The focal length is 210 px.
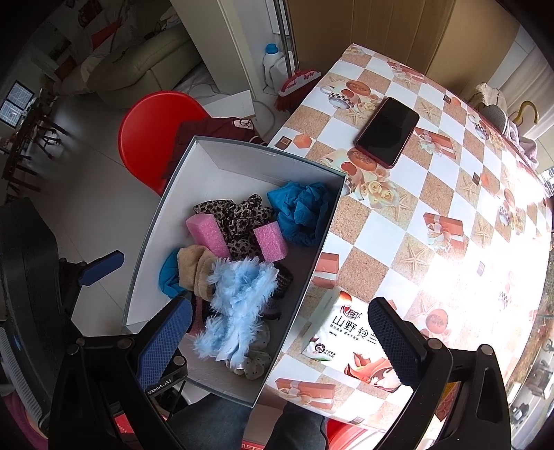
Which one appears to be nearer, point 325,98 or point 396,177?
point 396,177

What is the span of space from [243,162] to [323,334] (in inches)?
9.83

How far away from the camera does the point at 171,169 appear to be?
24.87 inches

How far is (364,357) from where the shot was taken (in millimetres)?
213

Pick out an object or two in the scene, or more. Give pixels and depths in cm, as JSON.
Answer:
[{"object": "dark phone", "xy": [387, 131], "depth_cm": 30.8}, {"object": "checkered table", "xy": [432, 193], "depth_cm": 29.2}, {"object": "tissue pack", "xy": [349, 342], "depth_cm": 21.9}, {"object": "white box", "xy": [239, 162], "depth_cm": 29.6}]

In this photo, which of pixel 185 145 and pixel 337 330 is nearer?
pixel 337 330

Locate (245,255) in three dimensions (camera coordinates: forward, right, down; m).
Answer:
(0.284, -0.045, 0.026)

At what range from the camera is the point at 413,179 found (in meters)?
0.300

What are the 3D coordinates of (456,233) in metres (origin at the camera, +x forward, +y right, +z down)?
(0.276, 0.306, -0.006)

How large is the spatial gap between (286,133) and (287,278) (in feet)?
0.795

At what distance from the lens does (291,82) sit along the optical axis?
734 millimetres

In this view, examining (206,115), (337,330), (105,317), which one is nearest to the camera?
(337,330)

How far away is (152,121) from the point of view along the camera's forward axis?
1.644 feet

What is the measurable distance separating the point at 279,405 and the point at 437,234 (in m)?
0.831

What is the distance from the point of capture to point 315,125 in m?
0.335

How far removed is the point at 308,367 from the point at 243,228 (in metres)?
0.227

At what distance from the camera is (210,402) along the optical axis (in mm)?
328

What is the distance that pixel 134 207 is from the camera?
3.327ft
